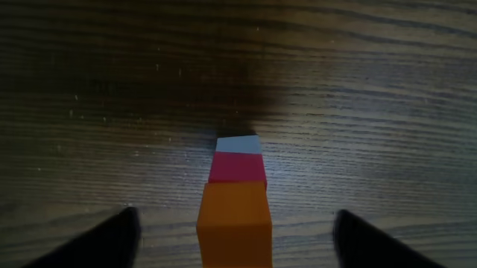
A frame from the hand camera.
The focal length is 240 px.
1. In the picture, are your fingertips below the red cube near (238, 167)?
yes
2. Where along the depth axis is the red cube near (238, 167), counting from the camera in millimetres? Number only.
114
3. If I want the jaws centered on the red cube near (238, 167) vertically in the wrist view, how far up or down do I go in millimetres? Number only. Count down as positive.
-10
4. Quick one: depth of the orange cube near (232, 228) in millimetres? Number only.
80
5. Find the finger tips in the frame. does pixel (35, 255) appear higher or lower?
lower
